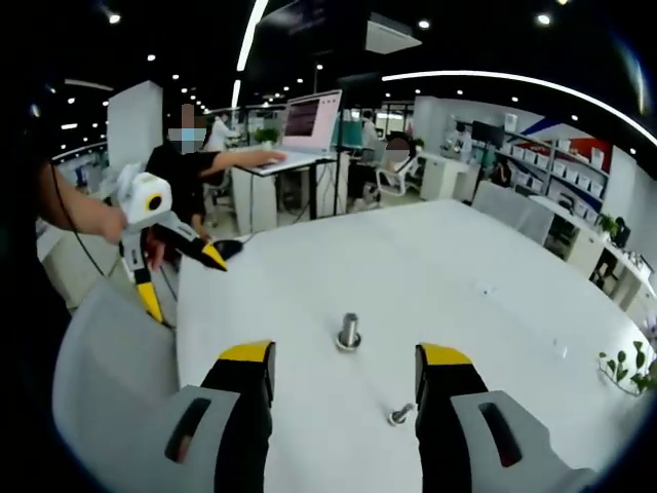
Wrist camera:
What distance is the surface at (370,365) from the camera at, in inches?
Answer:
10.8 in
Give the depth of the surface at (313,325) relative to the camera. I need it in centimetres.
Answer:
33.3 cm
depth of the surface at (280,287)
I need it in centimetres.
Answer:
40.5 cm
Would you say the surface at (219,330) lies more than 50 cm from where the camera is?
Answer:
No
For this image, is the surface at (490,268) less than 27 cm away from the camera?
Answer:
No
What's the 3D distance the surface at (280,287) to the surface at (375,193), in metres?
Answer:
2.269 m
